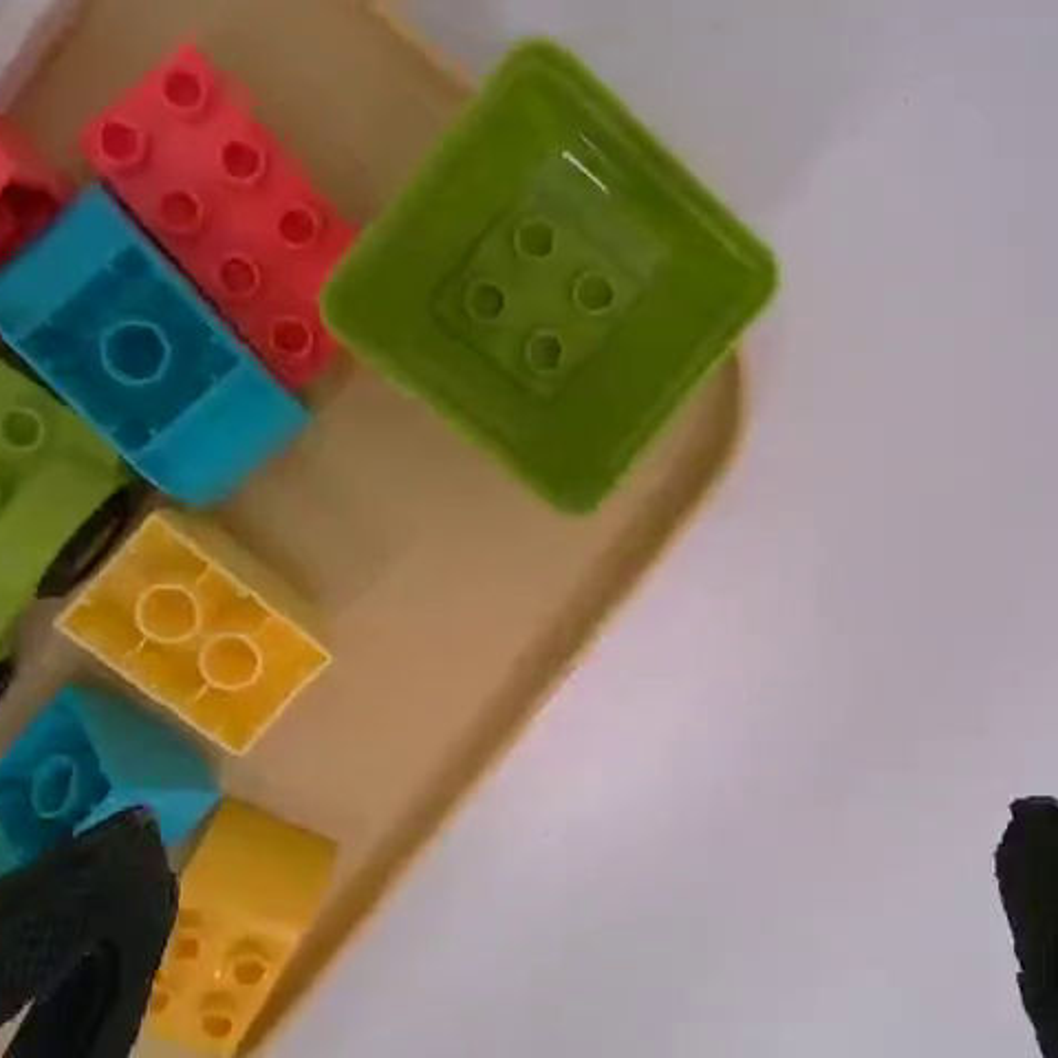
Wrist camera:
Question: Ignore everything else; how wide is the small blue brick at (109, 320) in mm? Number only.
Answer: 33

Question: Depth to the yellow brick at (186, 616), please. I need it in mm. Number only.
Answer: 185

Question: Find the distance between the small blue brick at (109, 320) and the camera. I need it in mm. Number only.
Answer: 171

Question: Let me check the distance from the yellow brick at (186, 616) to the small blue brick at (109, 320). I need it in mm. Number only.
Answer: 63

Question: With the gripper opened to 70 mm, will the yellow brick at (186, 616) fit between the fingers? True or false?
Answer: True

